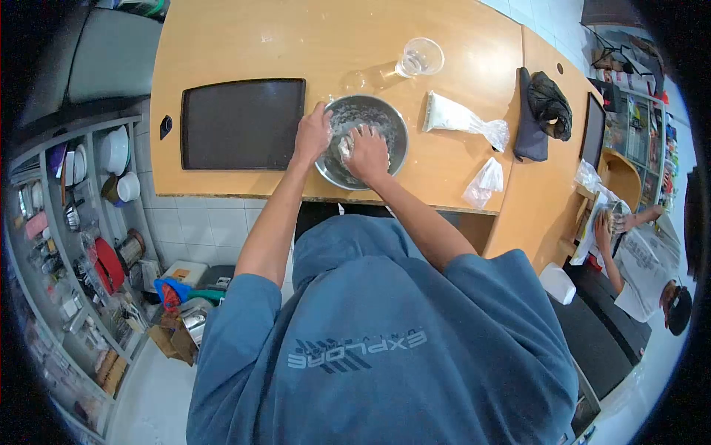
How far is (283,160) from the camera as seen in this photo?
51.7 centimetres

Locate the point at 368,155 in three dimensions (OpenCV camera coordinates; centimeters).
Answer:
(2.6, -14.4, 46.2)

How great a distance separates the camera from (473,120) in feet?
1.677

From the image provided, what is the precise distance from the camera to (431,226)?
1.201ft

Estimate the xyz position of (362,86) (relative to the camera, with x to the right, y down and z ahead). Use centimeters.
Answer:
(1.6, -34.5, 49.5)

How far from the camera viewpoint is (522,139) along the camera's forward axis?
52.6cm

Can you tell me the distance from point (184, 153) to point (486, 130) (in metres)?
0.840

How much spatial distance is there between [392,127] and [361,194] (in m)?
0.199

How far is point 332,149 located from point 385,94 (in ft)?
0.650

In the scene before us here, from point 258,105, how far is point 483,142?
2.052ft

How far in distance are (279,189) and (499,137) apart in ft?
1.901

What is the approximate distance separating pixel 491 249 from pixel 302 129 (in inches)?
30.01

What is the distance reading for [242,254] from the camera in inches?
11.94

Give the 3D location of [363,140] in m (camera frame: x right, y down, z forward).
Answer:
(0.016, -0.176, 0.462)

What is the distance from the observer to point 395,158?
21.20 inches

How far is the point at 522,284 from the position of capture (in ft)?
0.763

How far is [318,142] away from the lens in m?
0.436

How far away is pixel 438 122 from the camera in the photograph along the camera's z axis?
50.6cm
